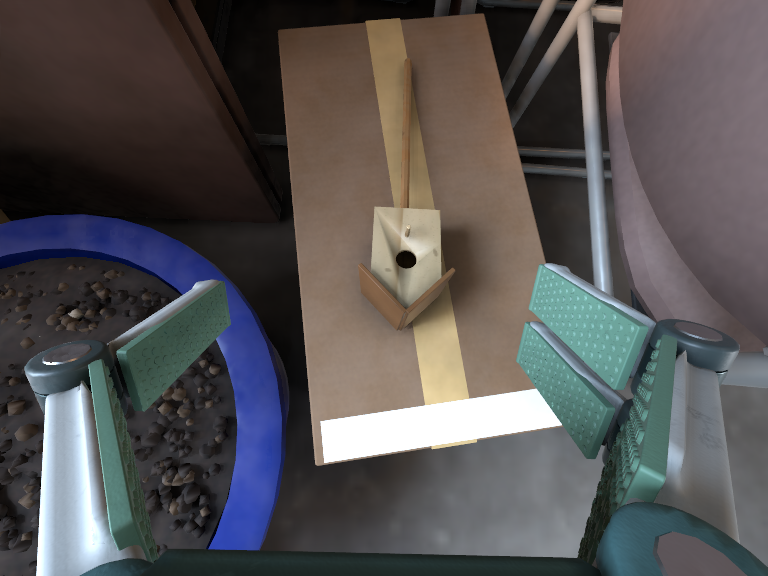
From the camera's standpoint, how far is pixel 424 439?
330 millimetres

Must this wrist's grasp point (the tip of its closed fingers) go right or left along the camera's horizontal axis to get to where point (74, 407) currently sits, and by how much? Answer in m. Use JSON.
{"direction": "left", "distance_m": 0.085}

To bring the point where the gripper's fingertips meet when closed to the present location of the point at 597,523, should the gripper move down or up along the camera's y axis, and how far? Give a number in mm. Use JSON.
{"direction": "down", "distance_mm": 48}

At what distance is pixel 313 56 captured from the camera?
1.388 ft

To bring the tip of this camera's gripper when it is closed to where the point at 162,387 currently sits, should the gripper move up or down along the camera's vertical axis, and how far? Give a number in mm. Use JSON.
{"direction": "down", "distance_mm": 27}

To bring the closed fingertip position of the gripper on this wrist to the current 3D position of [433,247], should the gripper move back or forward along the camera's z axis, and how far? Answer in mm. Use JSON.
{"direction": "forward", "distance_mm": 125}

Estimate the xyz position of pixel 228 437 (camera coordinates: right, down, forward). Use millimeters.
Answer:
(-163, 156, 332)

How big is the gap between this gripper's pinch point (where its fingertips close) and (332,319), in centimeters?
18.7

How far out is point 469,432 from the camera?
0.333 m

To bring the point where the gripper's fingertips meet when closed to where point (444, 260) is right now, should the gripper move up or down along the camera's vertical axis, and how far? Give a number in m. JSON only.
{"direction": "up", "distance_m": 0.044}

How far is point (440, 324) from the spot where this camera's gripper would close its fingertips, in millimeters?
194

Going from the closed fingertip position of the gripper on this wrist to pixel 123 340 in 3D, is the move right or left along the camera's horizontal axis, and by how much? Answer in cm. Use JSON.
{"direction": "left", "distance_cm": 9.1}

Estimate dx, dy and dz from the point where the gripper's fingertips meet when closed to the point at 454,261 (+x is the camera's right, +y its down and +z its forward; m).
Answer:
(0.085, -0.043, 0.196)

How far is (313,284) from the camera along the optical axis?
1.182 feet

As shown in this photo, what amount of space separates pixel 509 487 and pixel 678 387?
2.363ft

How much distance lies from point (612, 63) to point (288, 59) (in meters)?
0.408

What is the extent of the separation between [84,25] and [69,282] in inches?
10.56

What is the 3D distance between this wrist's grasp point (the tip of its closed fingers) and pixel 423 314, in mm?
188

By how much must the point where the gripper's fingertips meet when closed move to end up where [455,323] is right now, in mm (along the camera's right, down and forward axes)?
(83, 28, 180)

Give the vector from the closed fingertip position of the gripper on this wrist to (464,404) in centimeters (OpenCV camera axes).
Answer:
(8.9, 11.2, 16.3)
